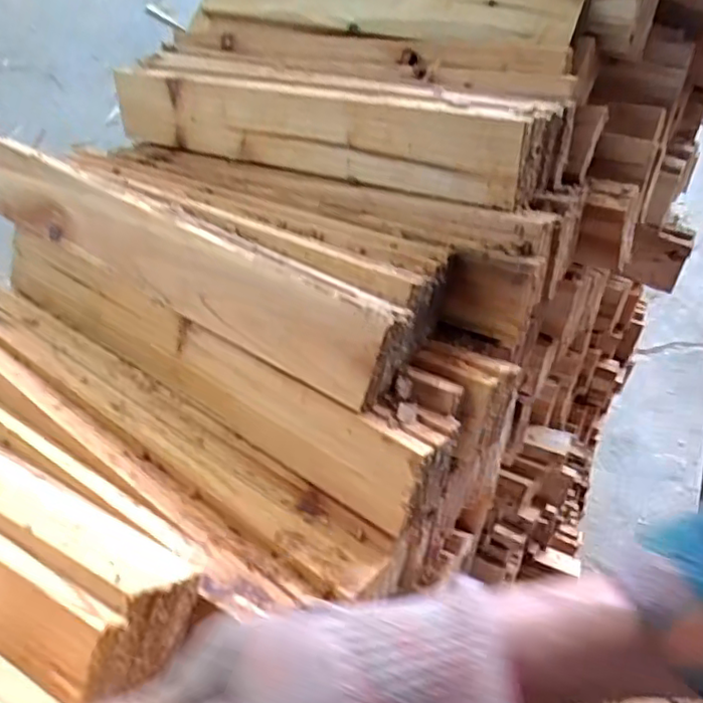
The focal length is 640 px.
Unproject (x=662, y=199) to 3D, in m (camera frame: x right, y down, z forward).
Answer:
(0.397, -0.193, 0.805)

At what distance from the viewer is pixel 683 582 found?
9.26 inches

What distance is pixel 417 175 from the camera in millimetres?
575

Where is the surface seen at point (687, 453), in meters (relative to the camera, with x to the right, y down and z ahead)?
(1.233, 0.373, 2.281)

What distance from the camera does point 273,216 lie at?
596 millimetres

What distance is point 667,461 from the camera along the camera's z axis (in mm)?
2269

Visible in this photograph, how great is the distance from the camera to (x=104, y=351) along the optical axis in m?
0.614

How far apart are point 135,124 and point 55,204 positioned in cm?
19.4

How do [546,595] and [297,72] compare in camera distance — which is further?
[297,72]

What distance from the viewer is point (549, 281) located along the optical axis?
557mm

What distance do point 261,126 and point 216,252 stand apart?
0.197 m

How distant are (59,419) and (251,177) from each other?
312 millimetres

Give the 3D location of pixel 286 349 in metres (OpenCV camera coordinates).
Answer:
(-0.050, -0.001, 0.495)

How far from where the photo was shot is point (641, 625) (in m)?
0.233

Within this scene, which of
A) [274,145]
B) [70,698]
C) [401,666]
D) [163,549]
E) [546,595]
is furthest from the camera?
[274,145]

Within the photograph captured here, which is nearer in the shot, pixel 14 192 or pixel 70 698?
pixel 70 698

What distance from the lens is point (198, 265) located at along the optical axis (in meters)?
0.536

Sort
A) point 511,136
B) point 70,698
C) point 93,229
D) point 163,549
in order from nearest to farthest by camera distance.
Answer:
point 70,698
point 163,549
point 511,136
point 93,229

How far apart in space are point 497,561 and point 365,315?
558 mm

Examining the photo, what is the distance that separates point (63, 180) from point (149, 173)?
0.091 metres

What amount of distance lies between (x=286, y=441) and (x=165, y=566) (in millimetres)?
152

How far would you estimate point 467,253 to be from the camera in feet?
1.741

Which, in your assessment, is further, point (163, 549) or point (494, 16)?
point (494, 16)
